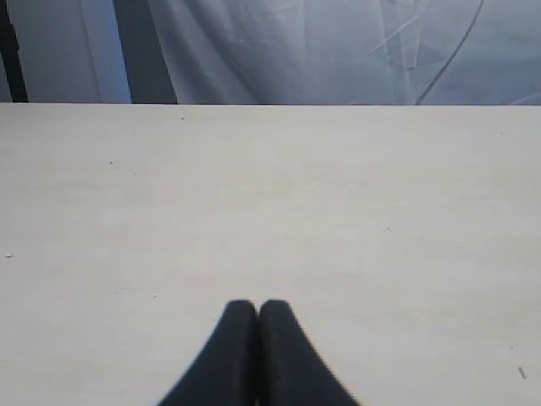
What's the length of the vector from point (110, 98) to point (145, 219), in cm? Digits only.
50.1
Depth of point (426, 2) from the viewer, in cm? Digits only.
71.8
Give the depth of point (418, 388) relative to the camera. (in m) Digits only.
0.318
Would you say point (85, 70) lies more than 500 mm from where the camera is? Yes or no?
Yes
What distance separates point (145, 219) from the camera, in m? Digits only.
0.457
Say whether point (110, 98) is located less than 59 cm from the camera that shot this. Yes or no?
No
